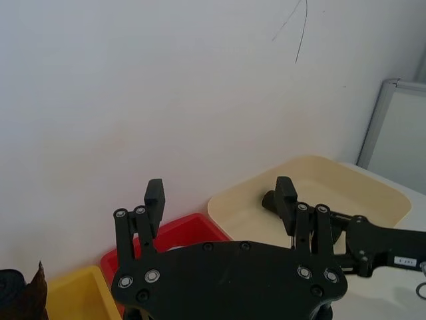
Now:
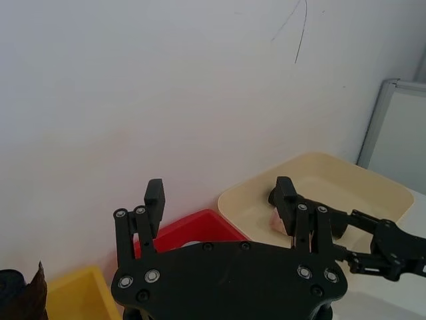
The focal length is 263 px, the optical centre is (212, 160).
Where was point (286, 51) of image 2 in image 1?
[286, 52]
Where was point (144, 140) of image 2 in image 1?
[143, 140]
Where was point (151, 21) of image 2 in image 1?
[151, 21]
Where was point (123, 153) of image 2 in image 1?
[123, 153]
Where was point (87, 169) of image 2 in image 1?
[87, 169]
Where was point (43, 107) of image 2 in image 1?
[43, 108]
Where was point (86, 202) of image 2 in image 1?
[86, 202]
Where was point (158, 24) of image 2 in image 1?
[157, 25]
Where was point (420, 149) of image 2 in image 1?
[420, 149]
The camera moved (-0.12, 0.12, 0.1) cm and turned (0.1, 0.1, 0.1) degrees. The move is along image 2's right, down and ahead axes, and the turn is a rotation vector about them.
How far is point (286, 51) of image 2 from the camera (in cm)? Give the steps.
Match in image 1: (286, 52)
Lens distortion: small
Corrected for the turn = (286, 52) rotated by (-0.1, -0.1, -0.1) degrees = (285, 52)
Shift in x = 285 - 286 = -1 px, too small to triangulate
Depth by eye ≈ 47.5 cm
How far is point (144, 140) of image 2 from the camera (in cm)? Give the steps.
Match in image 1: (143, 140)
Lens distortion: small
Corrected for the turn = (143, 140) rotated by (-0.1, -0.1, -0.1) degrees = (142, 141)
Shift in x = 142 - 144 = -2 px, too small to triangulate
Depth by eye ≈ 37.1 cm
